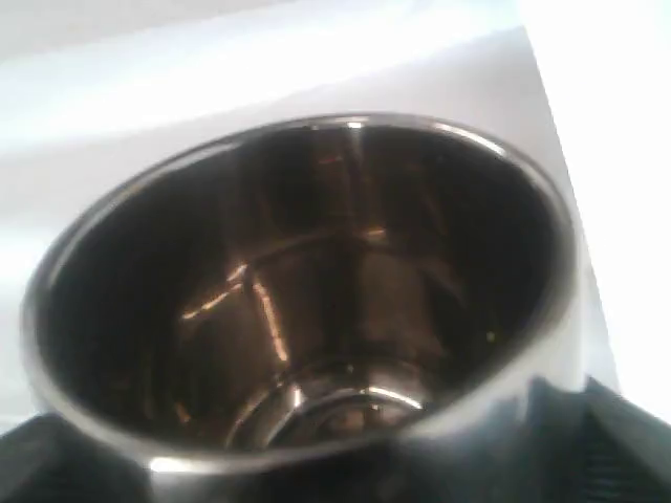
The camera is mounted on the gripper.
Input: Is point (98,134) in excess of 20 centimetres from the lens?
Output: yes
Input: Depth to point (208,21), please. I need it in centimeters. Say it as you would aloud.
Output: fifty-one centimetres
Input: Determine the distance from point (98,134) to point (432,37). I need it in centimeters. Say it as you would aloud.
Output: thirty-three centimetres
Input: Depth reading at point (204,114), in centimeters? Say it as you would aloud.
Output: fifty centimetres
Input: Would you say point (432,37) sits under 70 centimetres away from the camera?
Output: yes
Input: What is the depth value of point (176,30), in centimeters? Say it as you would aloud.
Output: fifty-one centimetres
Input: Range to point (281,85), in centimeters? Say it as you would aloud.
Output: forty-nine centimetres
